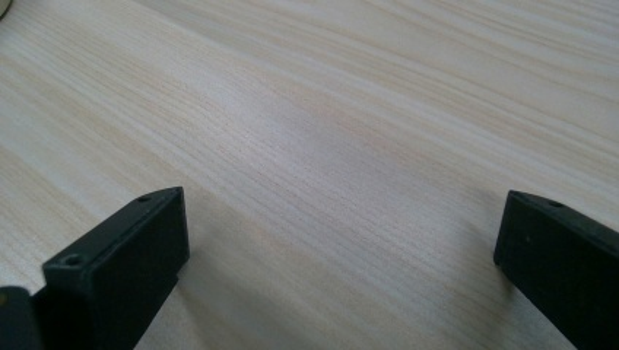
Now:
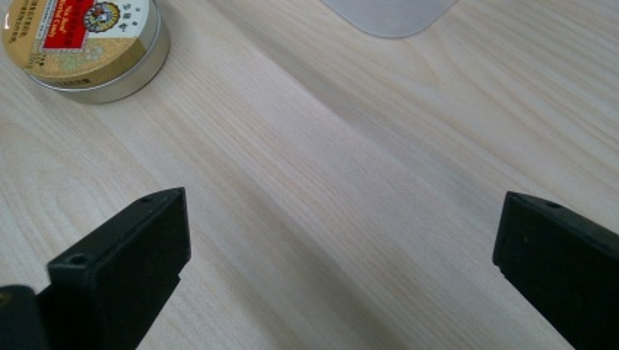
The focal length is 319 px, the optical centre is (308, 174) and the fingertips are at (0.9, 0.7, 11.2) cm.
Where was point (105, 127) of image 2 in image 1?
out of view
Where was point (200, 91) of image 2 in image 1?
[47, 35]
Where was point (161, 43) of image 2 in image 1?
out of view
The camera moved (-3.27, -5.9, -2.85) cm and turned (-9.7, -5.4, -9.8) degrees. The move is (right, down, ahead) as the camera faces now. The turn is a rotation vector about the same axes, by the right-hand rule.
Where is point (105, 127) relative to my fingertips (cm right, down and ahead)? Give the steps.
Same point in image 1: out of view, so can't triangulate
Depth ~ 15.9 cm
Right of the camera = (x - centre x) * depth / focal length = (105 - 308) * 15.9 / 319 = -10.1 cm
Down from the camera = (y - centre y) * depth / focal length = (127 - 174) * 15.9 / 319 = -2.3 cm
Offset = (right, down, depth) - fingertips = (-10.1, -2.3, 15.9) - (0.9, 0.7, 11.2) = (-11.0, -3.0, 4.7) cm
Is that point where the fingertips would close? no
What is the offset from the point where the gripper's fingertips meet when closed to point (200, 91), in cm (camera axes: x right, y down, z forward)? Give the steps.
Same point in image 1: (47, 35)
Lens distortion: small
Corrected for the turn = (47, 35) rotated by (9.7, 5.4, 9.8) degrees = (102, -65)
Disparity in y = -65 - 91 = -156 px
Pixels from centre = -65 - 174 = -239 px
Depth = (focal length * move down - pixels from centre * move ahead) / disparity = (319 * (-5.9) - (-239) * (-2.85)) / (-156) = (-1882.1 - 681.15) / (-156) = -2563.25 / (-156) = 16.4 cm
Right of the camera = (x - centre x) * depth / focal length = (200 - 308) * 16.4 / 319 = -5.6 cm
Down from the camera = (y - centre y) * depth / focal length = (91 - 174) * 16.4 / 319 = -4.3 cm
Offset = (right, down, depth) - fingertips = (-5.6, -4.3, 16.4) - (0.9, 0.7, 11.2) = (-6.5, -5.0, 5.2) cm
Is that point where the fingertips would close? no
